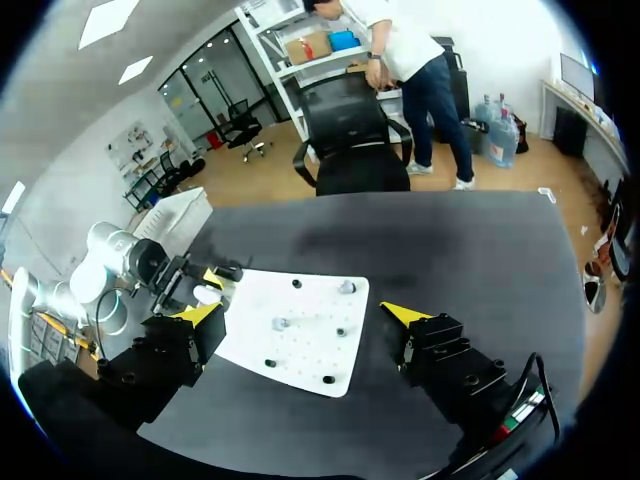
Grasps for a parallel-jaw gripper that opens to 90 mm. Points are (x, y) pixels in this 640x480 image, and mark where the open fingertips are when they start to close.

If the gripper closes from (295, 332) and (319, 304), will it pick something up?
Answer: No

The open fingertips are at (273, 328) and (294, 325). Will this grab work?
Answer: Yes

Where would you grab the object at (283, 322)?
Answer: [[271, 329], [297, 327]]

